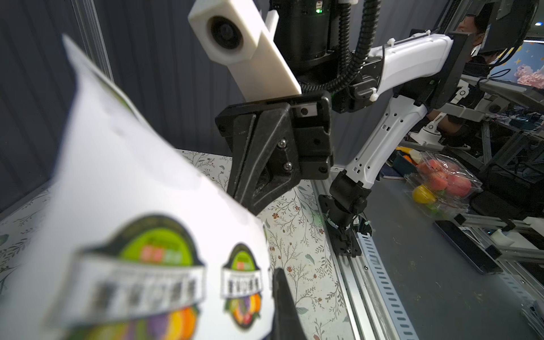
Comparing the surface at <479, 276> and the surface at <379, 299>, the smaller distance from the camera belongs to the surface at <379, 299>.
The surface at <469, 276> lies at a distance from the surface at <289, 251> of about 18.6 in.
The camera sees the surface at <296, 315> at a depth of 2.6 in.
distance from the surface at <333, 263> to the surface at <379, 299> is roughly 4.2 in
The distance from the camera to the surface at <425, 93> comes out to 13.9 in.
